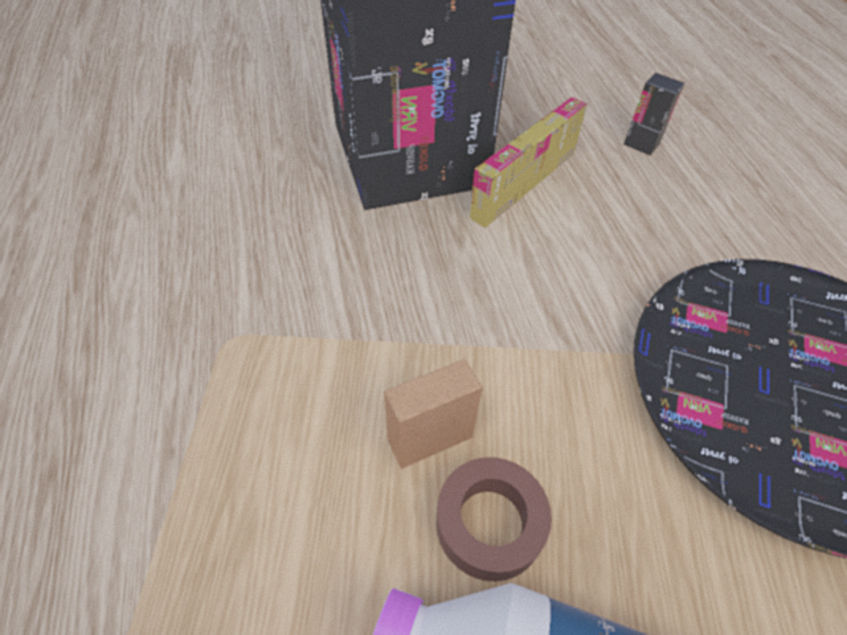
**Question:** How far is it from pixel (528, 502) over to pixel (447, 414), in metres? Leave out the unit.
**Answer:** 0.057

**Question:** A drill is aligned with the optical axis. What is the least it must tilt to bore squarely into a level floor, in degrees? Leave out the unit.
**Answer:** 37

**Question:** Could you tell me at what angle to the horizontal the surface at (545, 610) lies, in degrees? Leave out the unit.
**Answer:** 46

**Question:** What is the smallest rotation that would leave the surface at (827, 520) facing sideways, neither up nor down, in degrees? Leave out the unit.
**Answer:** 90

